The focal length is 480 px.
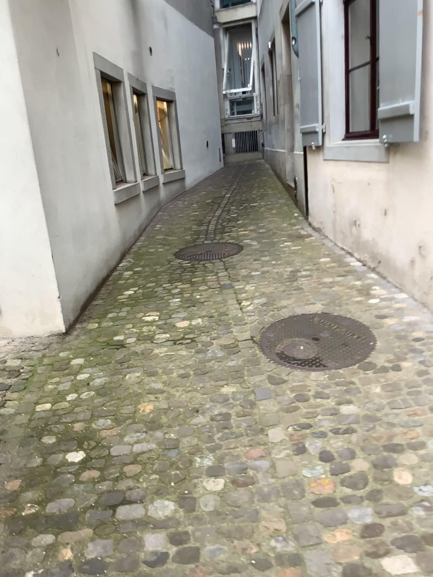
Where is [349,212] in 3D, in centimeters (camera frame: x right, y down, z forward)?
(121, -64, 433)

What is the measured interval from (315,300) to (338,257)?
1.00 meters

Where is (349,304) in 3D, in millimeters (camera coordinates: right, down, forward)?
(975, 161, 3486)

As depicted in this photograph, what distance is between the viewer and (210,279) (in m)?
4.23

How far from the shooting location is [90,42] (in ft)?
15.4

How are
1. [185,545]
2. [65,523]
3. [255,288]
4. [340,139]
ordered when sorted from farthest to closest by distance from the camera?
[340,139] > [255,288] > [65,523] > [185,545]

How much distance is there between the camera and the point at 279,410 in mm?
2426

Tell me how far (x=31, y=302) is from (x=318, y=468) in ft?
8.06

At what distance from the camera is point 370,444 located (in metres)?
2.12

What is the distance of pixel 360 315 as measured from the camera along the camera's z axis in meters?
3.30

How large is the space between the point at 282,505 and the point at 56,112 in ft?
10.1

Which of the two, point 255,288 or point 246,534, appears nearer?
point 246,534

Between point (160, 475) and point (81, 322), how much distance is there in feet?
6.20

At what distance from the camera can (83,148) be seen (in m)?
4.15

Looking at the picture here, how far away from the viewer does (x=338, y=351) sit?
289cm

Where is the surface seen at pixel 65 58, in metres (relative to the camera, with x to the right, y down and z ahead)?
(-1.20, -1.79, 3.83)

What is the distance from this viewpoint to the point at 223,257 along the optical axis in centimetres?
478

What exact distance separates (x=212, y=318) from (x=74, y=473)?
62.8 inches

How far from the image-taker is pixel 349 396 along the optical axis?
2463mm

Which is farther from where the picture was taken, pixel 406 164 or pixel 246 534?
pixel 406 164

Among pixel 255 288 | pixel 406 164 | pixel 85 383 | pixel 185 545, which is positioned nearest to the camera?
pixel 185 545

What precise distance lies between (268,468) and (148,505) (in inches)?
20.5
